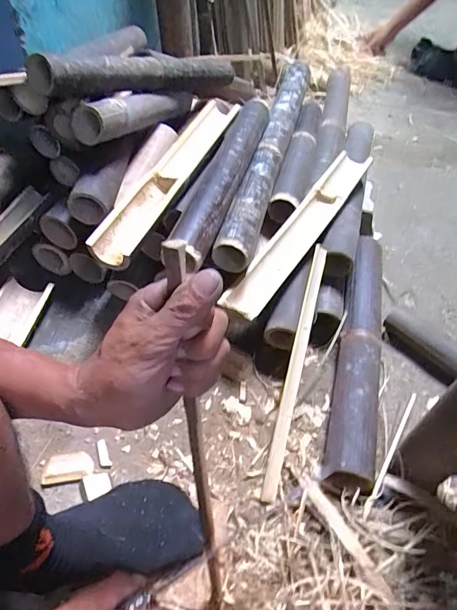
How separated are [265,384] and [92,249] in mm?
341

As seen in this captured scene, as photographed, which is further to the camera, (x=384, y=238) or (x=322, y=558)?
(x=384, y=238)

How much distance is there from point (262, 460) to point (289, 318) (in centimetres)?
21.7

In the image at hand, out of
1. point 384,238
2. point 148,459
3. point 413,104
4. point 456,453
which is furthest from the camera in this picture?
point 413,104

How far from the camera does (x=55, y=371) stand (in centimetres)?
29.7

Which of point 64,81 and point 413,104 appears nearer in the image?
point 64,81

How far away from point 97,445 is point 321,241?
484 millimetres

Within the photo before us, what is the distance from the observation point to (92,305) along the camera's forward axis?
780 mm

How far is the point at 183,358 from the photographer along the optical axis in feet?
0.981

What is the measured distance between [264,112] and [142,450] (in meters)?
0.702

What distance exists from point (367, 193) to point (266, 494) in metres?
0.650

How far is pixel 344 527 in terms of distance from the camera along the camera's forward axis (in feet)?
1.670

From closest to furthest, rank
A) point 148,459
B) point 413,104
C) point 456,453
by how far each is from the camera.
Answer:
1. point 456,453
2. point 148,459
3. point 413,104

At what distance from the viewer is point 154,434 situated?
0.615 m

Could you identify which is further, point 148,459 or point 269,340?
point 269,340

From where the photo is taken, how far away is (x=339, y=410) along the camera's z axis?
1.930 feet

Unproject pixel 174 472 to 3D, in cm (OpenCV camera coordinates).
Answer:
(-7.6, 23.6, 58.4)

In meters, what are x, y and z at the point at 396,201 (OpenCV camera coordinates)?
(0.424, -0.261, 1.044)

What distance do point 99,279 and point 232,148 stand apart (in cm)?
34.2

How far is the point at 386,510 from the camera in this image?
527 mm

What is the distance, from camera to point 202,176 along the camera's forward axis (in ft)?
2.202

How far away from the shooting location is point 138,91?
0.757 metres

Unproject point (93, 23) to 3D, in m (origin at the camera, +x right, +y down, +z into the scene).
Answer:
(-0.294, -0.611, 0.900)
